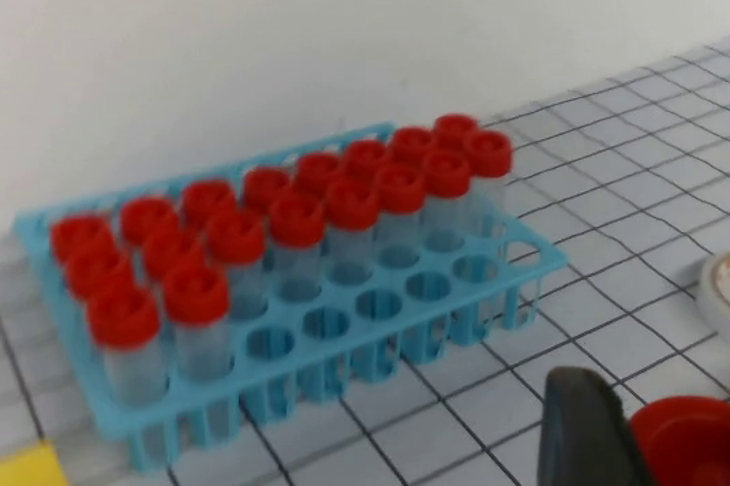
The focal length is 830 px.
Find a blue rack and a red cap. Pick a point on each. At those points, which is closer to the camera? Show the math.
Blue rack: at (300, 350), depth ≈ 42.9 cm
Red cap: at (194, 288), depth ≈ 38.1 cm
Depths: 38.1 < 42.9
Closer: red cap
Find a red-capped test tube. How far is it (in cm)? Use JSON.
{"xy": [234, 232], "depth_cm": 41.4}
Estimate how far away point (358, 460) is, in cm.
43.8
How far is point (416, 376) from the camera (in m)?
0.488
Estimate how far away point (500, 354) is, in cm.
50.7
